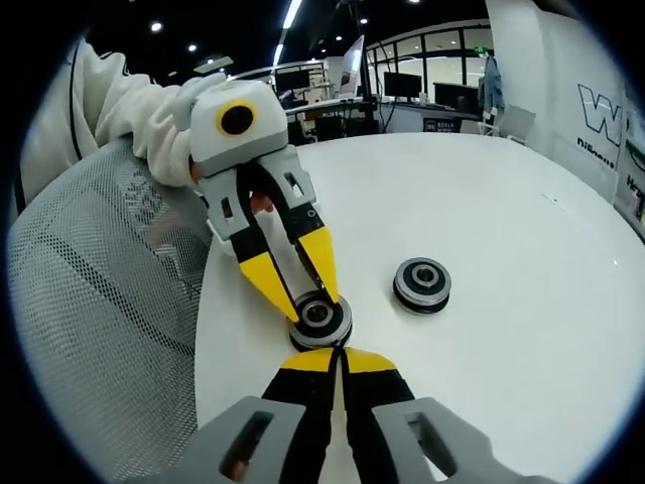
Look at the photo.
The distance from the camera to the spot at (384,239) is 20.3cm.
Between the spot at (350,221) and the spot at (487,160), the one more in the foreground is the spot at (350,221).
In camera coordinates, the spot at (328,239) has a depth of 13.5cm.
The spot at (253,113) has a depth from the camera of 10.9cm.
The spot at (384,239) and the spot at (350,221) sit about 4.7cm from each other.
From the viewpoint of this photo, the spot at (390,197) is 26.5cm away.
